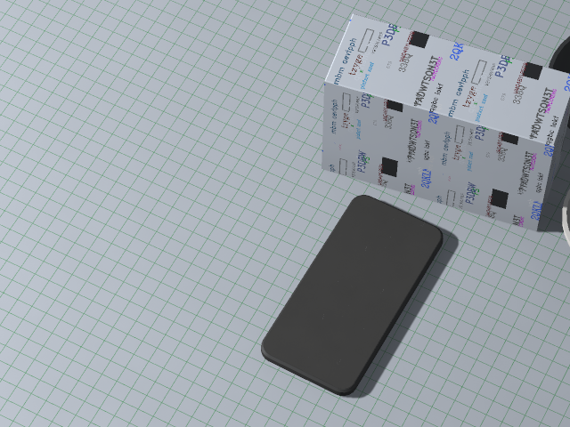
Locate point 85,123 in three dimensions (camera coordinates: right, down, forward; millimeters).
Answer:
(-144, -66, 1449)

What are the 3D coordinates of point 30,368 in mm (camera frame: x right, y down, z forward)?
(-171, 104, 1342)

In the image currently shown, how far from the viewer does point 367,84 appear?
52.57 inches

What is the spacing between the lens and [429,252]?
4.534 ft

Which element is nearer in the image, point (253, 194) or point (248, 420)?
point (248, 420)

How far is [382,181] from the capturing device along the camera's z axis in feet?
4.638

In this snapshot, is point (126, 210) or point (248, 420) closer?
point (248, 420)

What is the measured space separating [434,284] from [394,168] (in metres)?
0.086

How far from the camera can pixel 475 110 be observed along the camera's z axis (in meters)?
1.324

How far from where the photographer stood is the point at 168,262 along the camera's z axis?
138.6cm

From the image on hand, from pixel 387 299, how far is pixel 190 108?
216 mm

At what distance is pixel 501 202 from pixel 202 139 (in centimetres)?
22.2

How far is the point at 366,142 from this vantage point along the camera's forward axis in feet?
4.530

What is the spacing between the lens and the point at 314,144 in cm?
143.9

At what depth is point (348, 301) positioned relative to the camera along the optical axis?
1.361m

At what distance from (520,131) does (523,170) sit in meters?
0.039

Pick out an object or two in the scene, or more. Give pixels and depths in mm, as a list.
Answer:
- box (444, 121): 1328 mm
